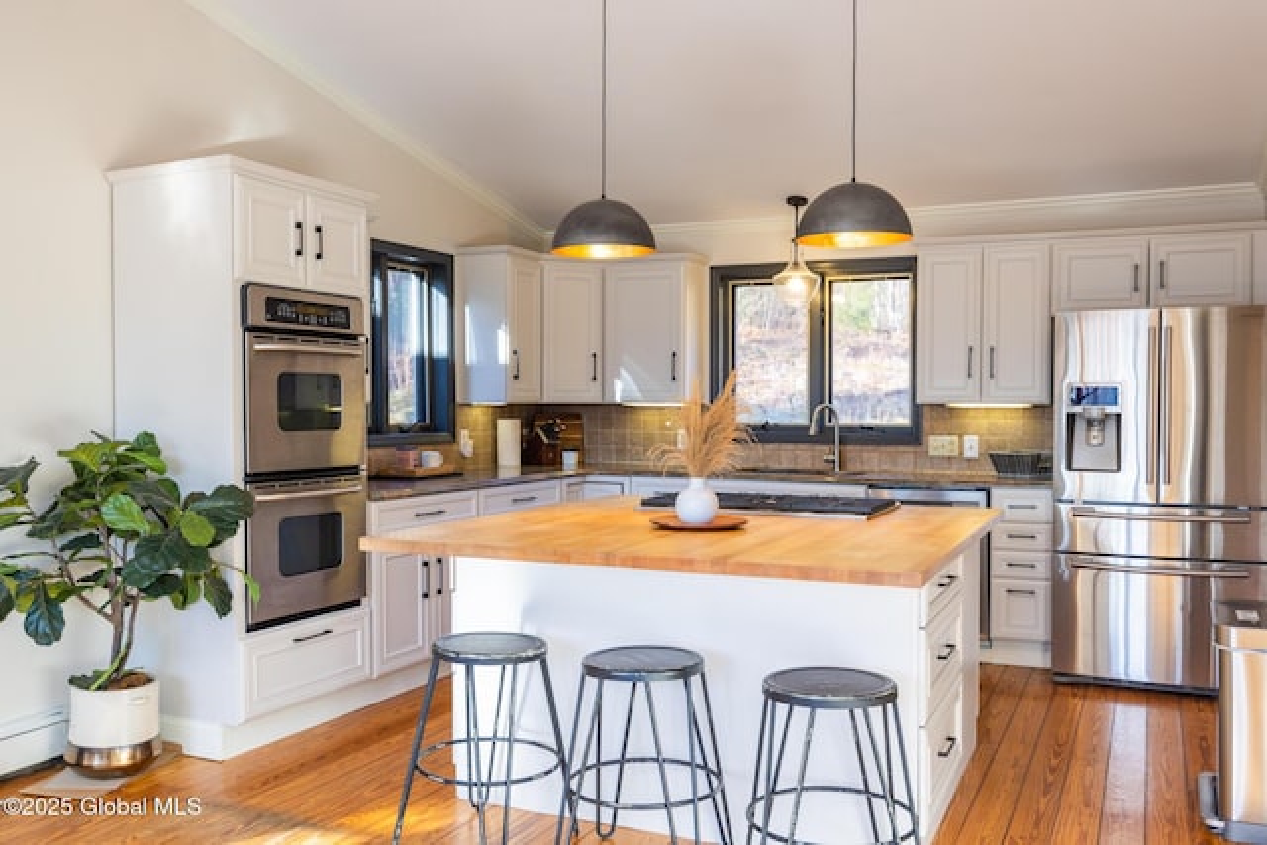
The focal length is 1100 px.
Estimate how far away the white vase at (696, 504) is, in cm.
337.0
